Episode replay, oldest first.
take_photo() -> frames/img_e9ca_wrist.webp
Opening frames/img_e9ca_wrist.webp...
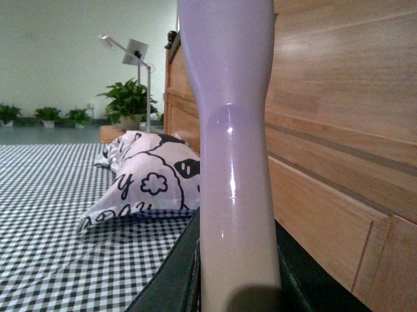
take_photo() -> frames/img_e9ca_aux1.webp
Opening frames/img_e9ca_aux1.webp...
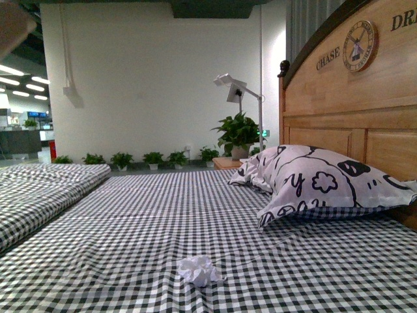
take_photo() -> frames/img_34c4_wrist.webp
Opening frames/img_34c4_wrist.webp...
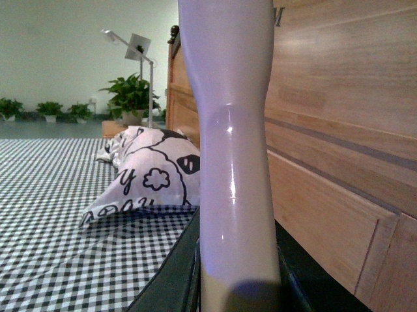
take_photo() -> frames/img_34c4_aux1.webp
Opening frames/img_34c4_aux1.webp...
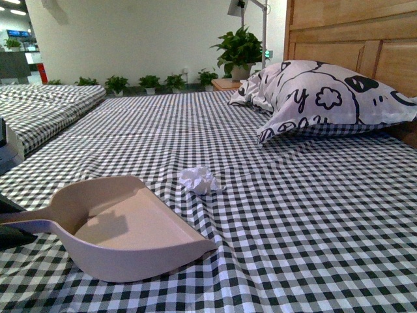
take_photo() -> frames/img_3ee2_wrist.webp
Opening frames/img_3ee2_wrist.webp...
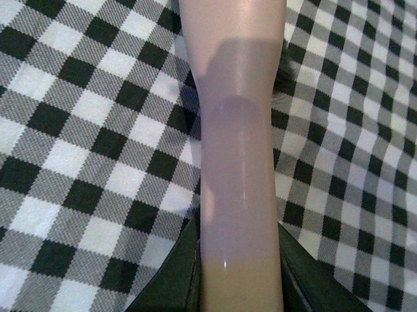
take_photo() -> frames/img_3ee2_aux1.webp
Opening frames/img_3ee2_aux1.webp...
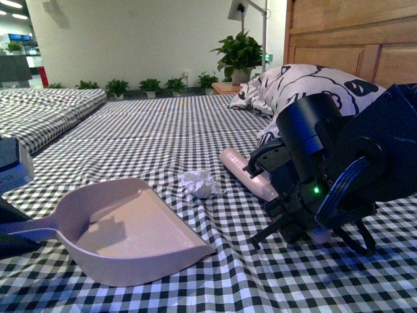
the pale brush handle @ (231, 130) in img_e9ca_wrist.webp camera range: 0.087 metres
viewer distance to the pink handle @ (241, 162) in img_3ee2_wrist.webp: 0.078 metres
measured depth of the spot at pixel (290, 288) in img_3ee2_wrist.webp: 0.071 metres
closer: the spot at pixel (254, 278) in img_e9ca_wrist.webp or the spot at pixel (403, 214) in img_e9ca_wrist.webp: The spot at pixel (254, 278) in img_e9ca_wrist.webp
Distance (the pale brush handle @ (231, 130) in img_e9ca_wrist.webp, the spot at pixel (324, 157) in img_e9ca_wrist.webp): 0.404 metres
